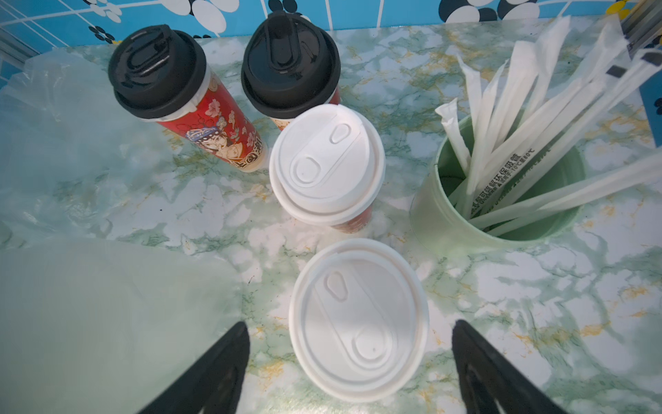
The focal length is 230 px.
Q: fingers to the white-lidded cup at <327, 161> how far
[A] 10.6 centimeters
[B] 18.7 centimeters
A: [A]
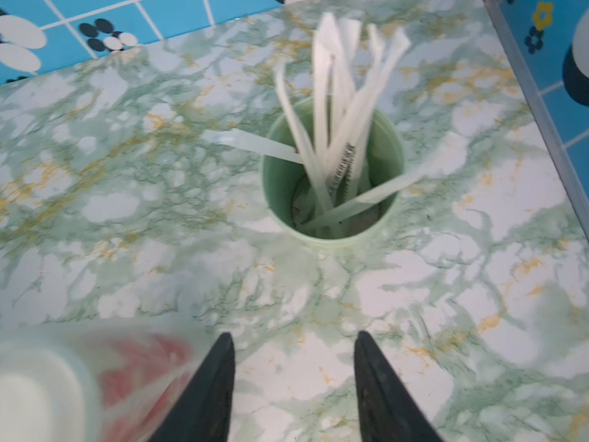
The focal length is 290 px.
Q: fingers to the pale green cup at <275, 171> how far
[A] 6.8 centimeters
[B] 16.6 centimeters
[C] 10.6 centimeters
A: [B]
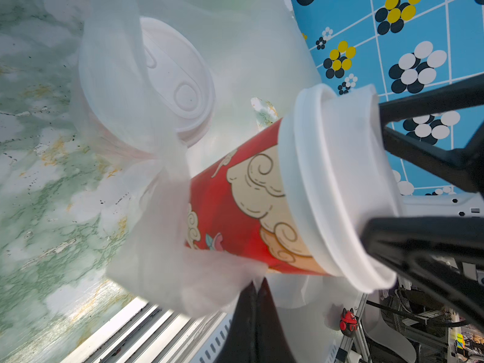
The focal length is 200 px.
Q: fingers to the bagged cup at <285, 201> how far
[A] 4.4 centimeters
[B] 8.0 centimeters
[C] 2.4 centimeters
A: [A]
